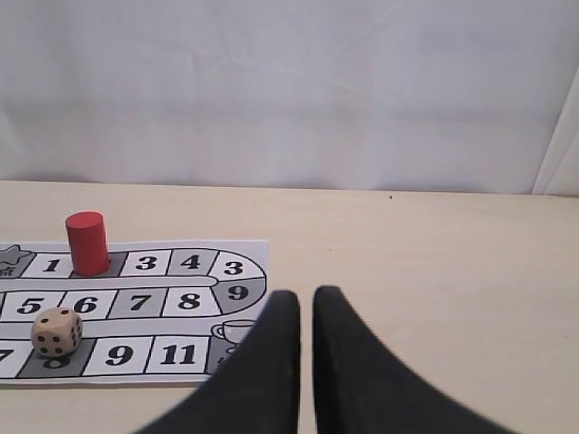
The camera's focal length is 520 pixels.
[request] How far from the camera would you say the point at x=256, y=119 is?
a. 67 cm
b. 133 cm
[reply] a.
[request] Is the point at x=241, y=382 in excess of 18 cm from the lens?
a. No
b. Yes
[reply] a.
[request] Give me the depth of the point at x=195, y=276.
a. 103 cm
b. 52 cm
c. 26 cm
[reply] b.
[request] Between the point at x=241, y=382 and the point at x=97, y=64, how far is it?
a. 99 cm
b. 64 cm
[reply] b.
